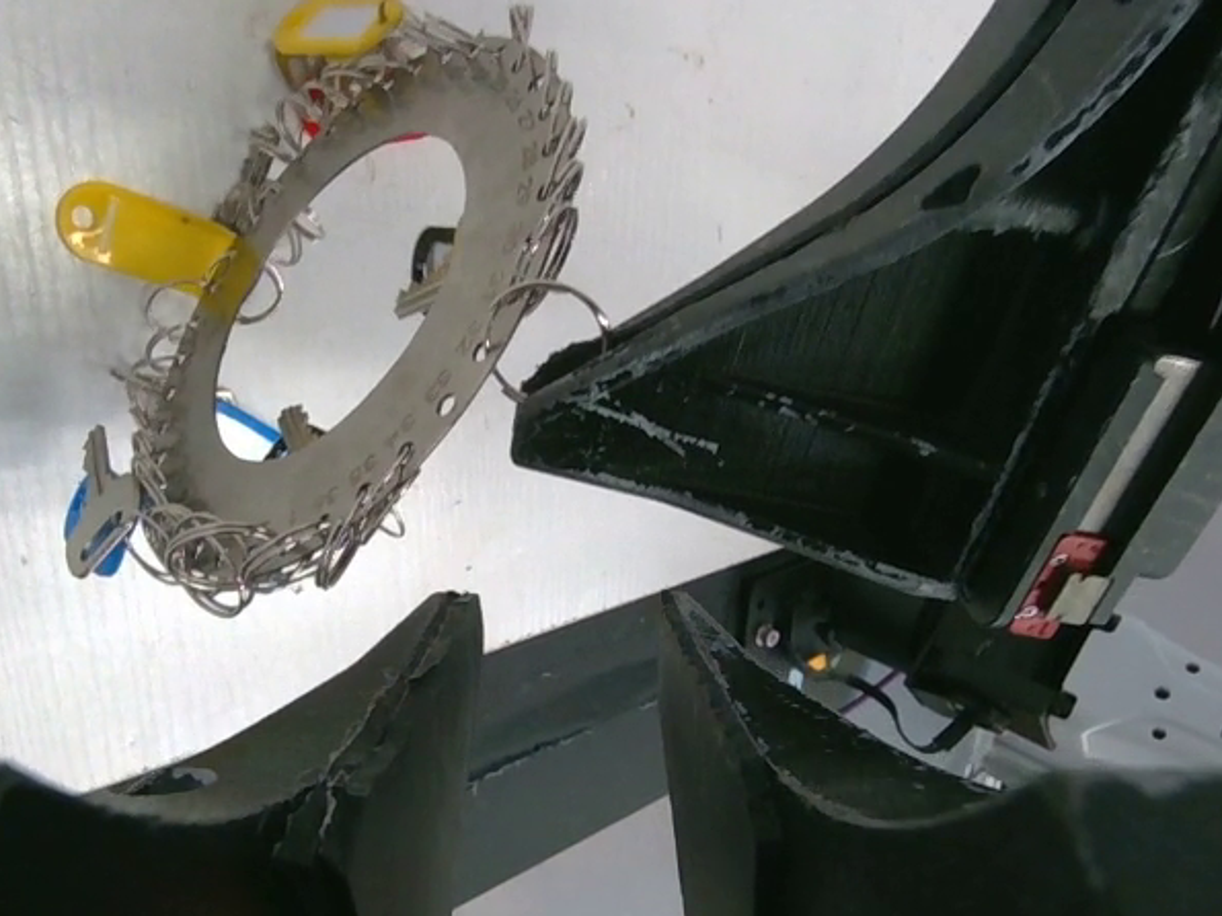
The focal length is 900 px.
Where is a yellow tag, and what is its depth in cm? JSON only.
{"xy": [130, 235], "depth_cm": 24.6}
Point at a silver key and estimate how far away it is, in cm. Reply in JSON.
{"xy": [111, 491], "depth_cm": 21.7}
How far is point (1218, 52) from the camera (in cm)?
11.1
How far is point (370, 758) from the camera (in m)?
0.080
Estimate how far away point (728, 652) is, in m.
0.112
